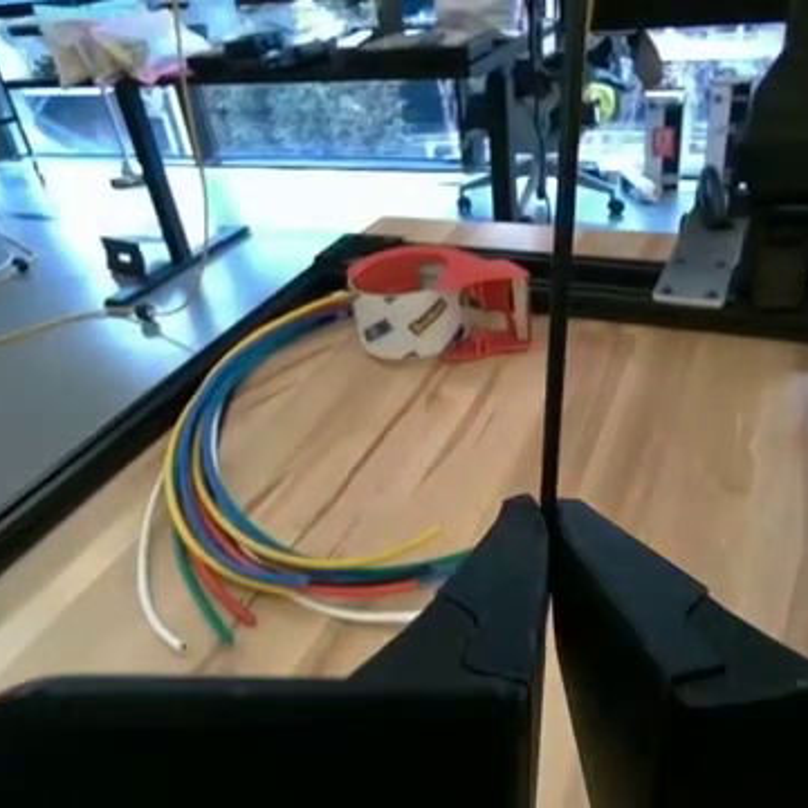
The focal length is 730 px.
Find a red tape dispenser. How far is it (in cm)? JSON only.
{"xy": [443, 299], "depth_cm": 51.3}
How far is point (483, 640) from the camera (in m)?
0.06
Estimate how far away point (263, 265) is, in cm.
298.4
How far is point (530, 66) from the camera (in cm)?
224.9
